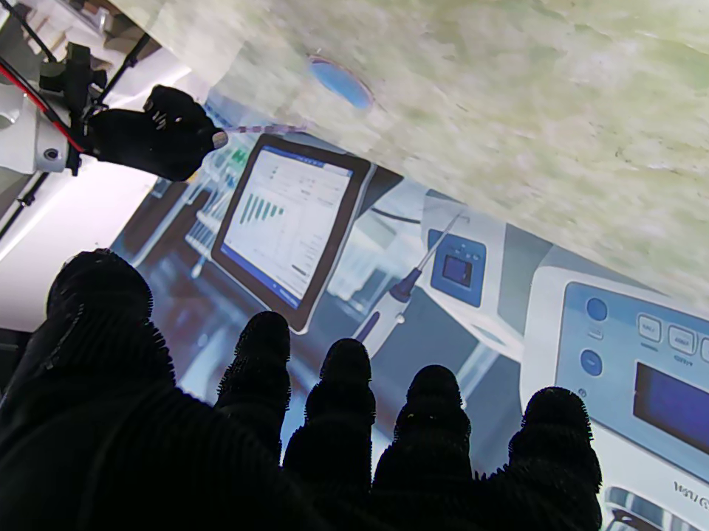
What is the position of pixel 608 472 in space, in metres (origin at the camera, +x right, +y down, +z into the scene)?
(0.299, 0.245, 0.502)

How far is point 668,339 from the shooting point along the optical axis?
53.3 centimetres

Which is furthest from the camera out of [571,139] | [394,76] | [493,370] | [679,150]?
[493,370]

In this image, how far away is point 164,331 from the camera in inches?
37.98

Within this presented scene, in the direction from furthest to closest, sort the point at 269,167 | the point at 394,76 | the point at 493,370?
the point at 269,167 > the point at 493,370 > the point at 394,76

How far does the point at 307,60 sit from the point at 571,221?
34.7 centimetres

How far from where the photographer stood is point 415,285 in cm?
71.0

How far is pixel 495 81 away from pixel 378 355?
0.494 meters

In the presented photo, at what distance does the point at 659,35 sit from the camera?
187 millimetres

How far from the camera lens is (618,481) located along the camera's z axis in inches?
19.44

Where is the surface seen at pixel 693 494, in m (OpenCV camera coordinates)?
(0.368, 0.250, 0.466)

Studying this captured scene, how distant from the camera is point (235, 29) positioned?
19.23 inches

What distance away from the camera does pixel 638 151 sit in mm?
281

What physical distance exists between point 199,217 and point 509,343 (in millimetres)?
824

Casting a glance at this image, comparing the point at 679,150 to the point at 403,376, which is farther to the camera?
the point at 403,376

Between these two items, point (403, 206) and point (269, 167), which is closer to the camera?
point (403, 206)

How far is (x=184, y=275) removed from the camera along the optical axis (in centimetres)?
100.4

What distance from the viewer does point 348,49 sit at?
366 mm

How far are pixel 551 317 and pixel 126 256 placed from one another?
3.617 ft

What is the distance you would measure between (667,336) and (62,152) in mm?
699

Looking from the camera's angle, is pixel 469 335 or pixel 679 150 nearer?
pixel 679 150

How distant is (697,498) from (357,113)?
58.7 centimetres

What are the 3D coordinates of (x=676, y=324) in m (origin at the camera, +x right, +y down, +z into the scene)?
(0.401, 0.074, 0.538)
